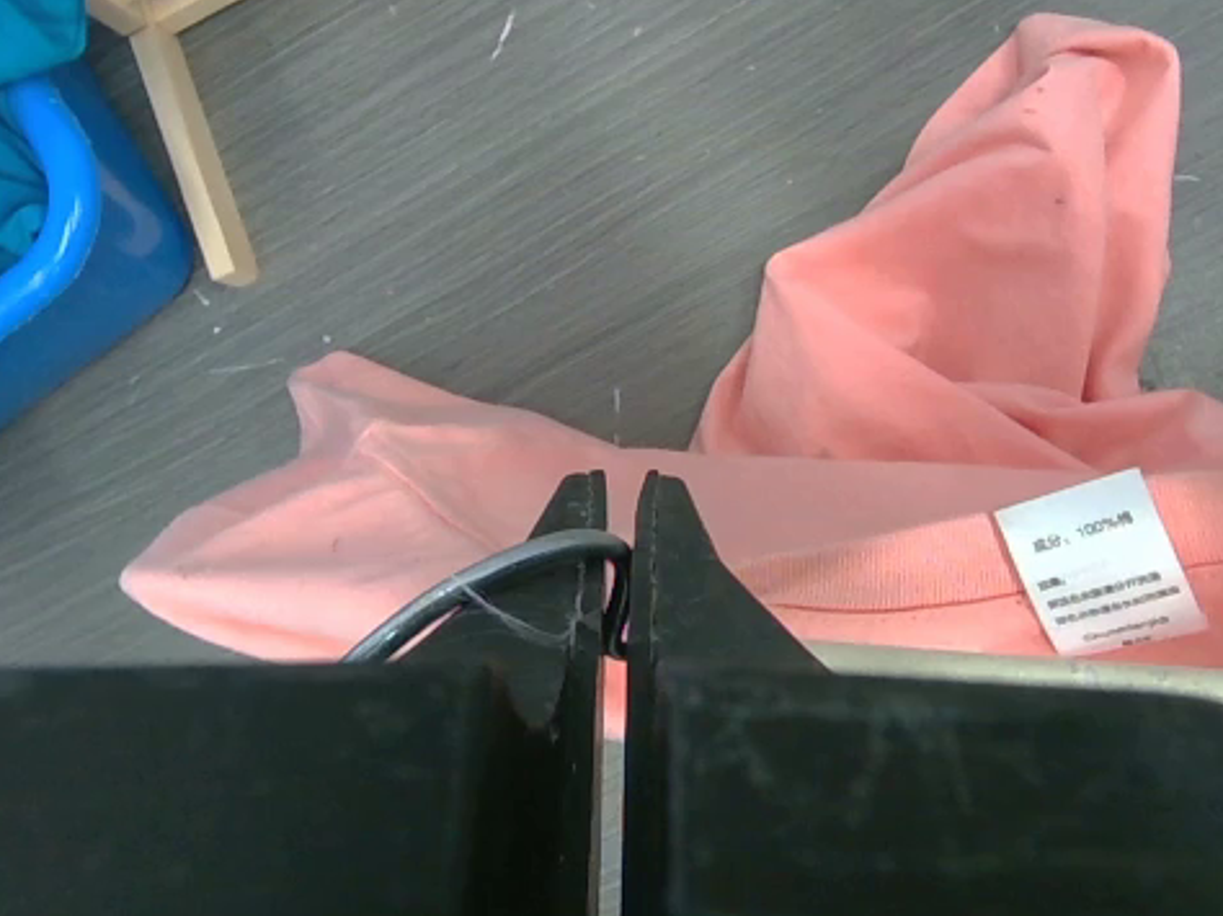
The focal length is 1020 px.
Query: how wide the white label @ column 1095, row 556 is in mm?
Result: 24 mm
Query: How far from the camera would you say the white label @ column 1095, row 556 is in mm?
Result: 170 mm
